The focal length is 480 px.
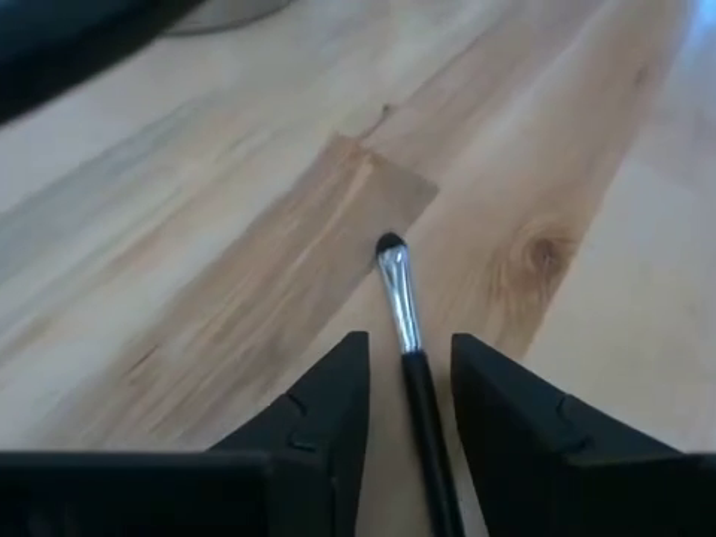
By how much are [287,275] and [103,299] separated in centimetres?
4.4

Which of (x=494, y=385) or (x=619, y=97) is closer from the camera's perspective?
(x=494, y=385)

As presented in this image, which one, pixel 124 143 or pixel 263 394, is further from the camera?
pixel 124 143

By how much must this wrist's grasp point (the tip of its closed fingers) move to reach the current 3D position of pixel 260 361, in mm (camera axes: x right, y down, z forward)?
(-35, 1, 1)

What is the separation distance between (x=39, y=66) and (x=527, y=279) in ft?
0.567

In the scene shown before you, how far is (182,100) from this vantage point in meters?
0.161

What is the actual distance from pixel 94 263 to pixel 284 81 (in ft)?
0.304

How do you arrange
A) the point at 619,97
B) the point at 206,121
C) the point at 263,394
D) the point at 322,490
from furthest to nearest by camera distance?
the point at 619,97 → the point at 206,121 → the point at 263,394 → the point at 322,490

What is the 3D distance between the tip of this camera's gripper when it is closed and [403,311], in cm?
1.4

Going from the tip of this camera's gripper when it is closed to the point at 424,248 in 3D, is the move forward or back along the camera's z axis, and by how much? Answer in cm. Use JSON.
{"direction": "forward", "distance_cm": 2.6}

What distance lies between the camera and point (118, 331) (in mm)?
111

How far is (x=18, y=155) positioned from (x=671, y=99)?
0.236 m

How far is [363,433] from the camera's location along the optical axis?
0.088m

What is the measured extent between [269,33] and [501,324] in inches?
5.73

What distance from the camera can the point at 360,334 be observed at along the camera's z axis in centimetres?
10.4

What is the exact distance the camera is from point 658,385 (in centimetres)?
11.6

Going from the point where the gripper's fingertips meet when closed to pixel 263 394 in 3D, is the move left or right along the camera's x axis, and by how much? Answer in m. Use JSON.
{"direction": "left", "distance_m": 0.033}

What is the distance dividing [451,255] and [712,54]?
0.627 feet

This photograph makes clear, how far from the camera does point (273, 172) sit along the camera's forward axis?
0.146 meters

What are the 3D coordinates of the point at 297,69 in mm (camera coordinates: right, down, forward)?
(-22, -73, 179)

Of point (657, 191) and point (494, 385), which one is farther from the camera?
point (657, 191)

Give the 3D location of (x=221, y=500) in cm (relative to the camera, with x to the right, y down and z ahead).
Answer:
(-1.0, 1.7, 3.6)

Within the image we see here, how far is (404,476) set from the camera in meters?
0.099

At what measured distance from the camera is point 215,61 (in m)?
0.176

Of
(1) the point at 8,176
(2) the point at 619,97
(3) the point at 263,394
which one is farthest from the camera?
(2) the point at 619,97

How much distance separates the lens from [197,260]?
0.125 m

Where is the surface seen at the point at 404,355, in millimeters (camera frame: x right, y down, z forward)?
(11, 20, 113)
